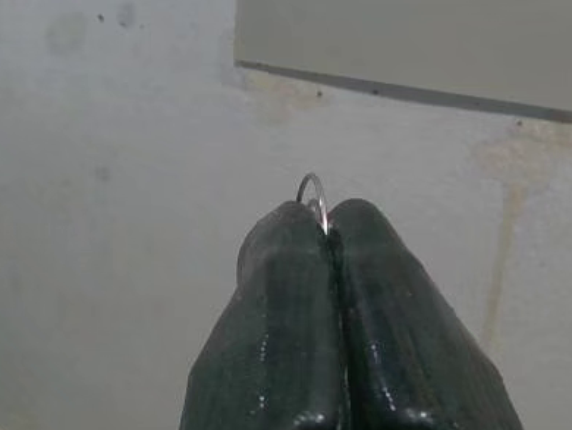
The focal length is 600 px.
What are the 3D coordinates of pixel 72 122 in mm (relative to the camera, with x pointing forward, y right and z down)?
(720, -261, -113)

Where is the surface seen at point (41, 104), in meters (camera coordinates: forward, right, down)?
(0.744, -0.310, -0.139)

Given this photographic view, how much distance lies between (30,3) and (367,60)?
450 mm

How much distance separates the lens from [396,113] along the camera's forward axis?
0.484m

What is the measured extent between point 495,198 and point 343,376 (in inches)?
16.86

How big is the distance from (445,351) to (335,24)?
45.5cm

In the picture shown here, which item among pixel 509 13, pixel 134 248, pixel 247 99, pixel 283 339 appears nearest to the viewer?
pixel 283 339

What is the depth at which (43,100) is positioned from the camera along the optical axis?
2.431 feet

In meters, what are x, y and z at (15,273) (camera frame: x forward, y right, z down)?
(0.890, -0.407, 0.088)

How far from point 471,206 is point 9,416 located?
2.994 ft

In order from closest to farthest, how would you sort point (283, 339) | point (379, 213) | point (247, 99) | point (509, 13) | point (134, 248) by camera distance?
1. point (283, 339)
2. point (379, 213)
3. point (509, 13)
4. point (247, 99)
5. point (134, 248)

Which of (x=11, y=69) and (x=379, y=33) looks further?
(x=11, y=69)

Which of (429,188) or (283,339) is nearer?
(283,339)

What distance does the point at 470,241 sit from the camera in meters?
0.486

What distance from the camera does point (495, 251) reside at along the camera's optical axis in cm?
47.7

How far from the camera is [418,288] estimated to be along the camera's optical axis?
7.3 cm

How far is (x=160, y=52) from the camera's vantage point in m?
0.605

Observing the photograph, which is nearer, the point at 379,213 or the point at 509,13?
the point at 379,213

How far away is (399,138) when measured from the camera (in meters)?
0.490

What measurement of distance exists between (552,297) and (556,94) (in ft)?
0.507

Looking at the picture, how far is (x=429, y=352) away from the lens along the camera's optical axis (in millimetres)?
65

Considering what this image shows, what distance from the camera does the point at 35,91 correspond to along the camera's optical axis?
0.744 meters

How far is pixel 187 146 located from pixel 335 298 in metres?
0.570
